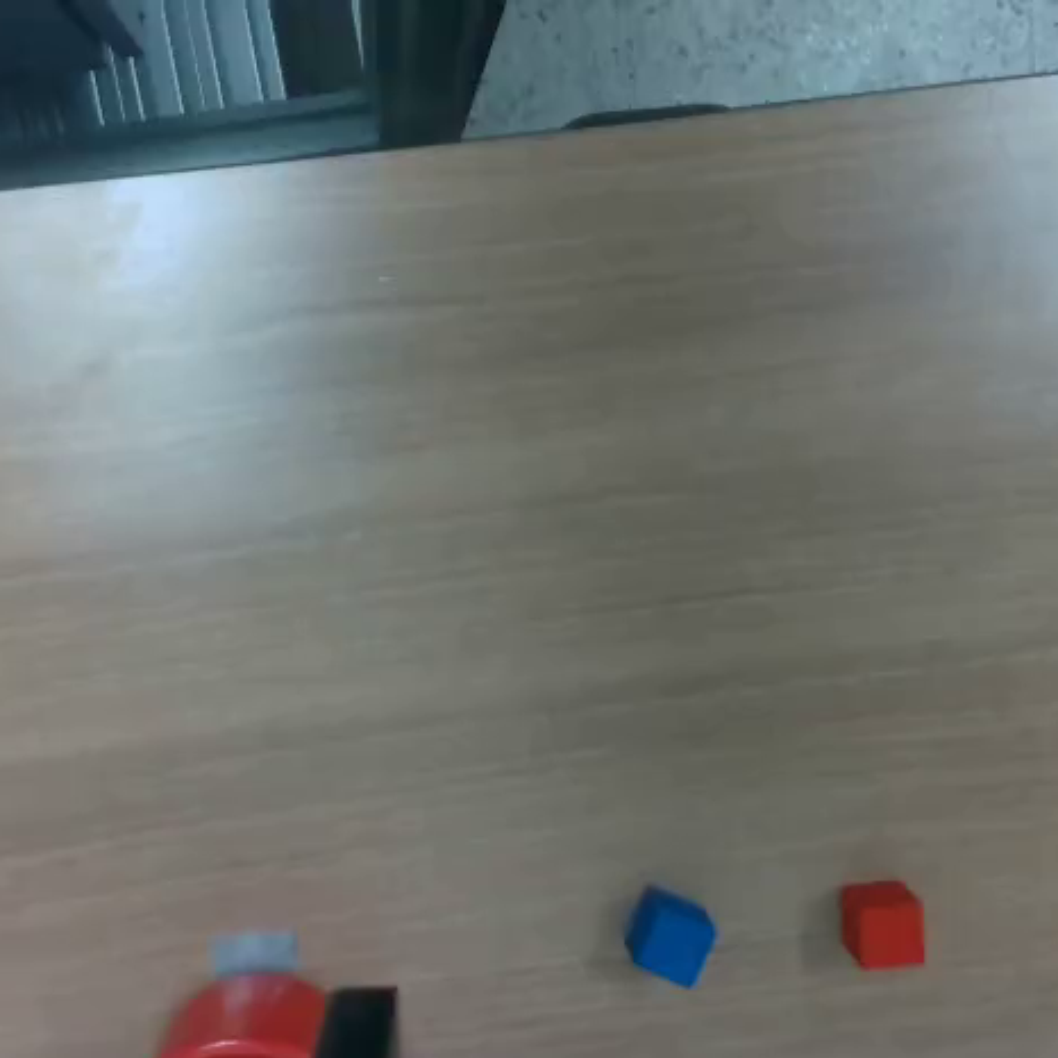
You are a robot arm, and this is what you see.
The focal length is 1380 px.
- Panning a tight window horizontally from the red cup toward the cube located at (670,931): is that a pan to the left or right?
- right
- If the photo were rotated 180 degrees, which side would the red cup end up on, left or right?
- right
